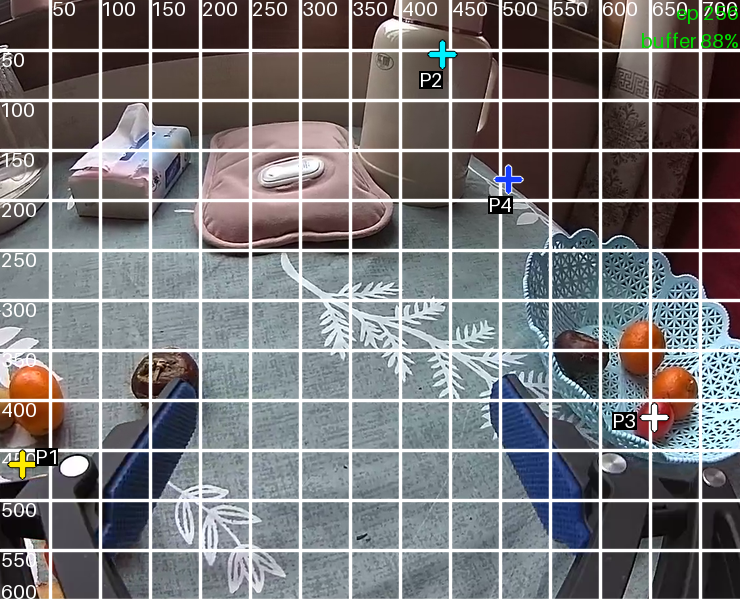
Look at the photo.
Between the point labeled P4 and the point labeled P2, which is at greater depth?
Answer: point labeled P4
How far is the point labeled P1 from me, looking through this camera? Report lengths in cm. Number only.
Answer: 15.2
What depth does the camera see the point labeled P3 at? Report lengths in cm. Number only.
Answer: 20.7
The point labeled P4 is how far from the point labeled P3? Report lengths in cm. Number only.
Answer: 68.9
